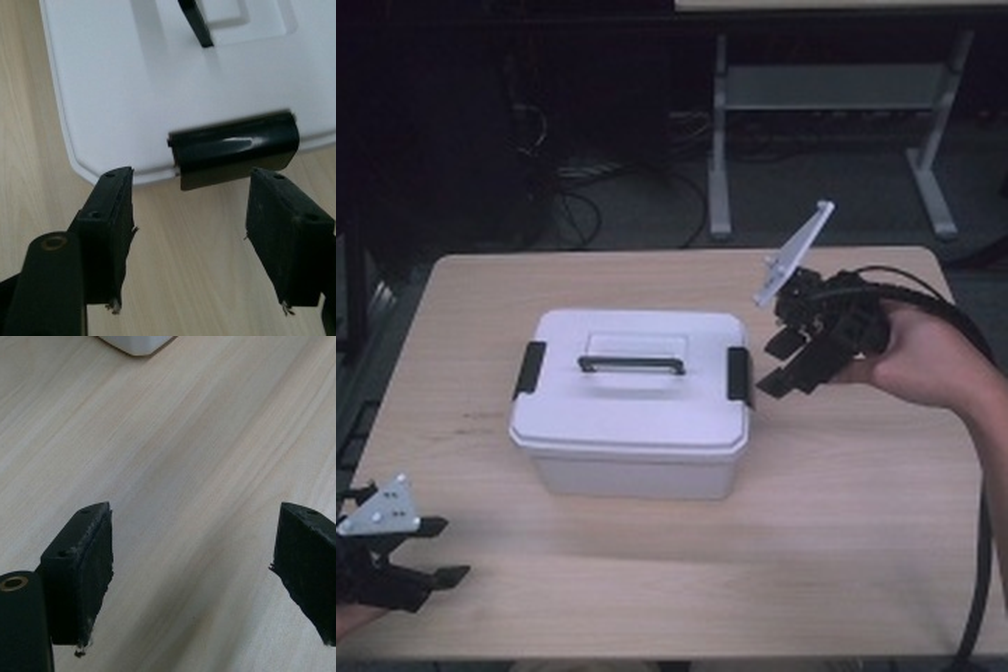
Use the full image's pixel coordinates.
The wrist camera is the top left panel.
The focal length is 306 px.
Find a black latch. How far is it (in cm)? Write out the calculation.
Position in the image: (233, 149)
Opposite edges: (176, 162), (298, 137)
Span in pixels = √((298 - 176)² + (162 - 137)²) = 125 px
Actual span ≈ 6.8 cm
Depth = focal length · actual span / span in pixels = 306 · 6.8 / 125 = 16.6 cm
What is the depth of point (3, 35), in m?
0.322
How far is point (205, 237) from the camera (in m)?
0.299
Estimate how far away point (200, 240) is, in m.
0.299
